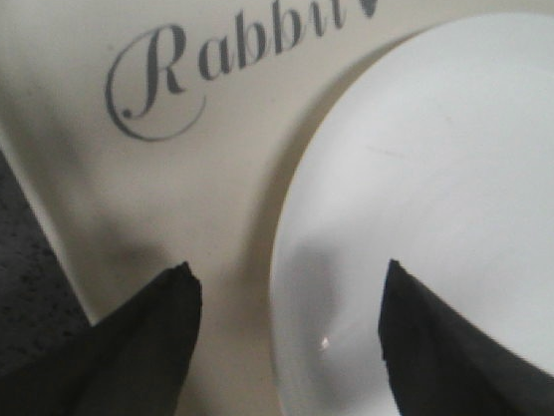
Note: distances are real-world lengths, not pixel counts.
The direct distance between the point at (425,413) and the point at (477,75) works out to 0.12 meters.
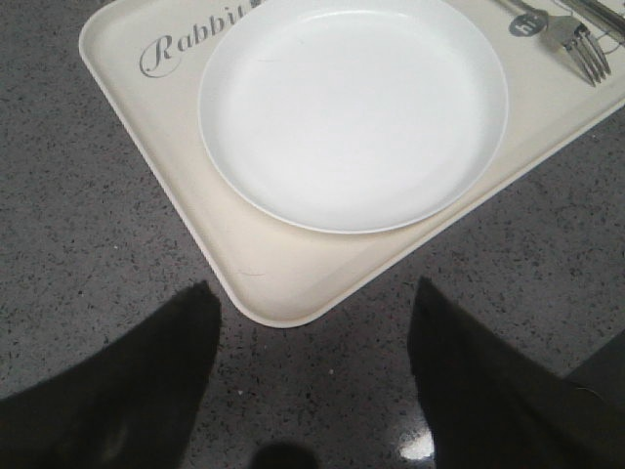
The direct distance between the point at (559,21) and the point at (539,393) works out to 0.32 meters.
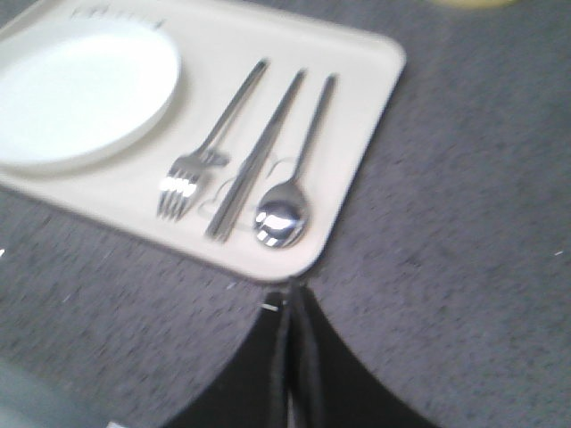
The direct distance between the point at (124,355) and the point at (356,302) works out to 0.14 meters.
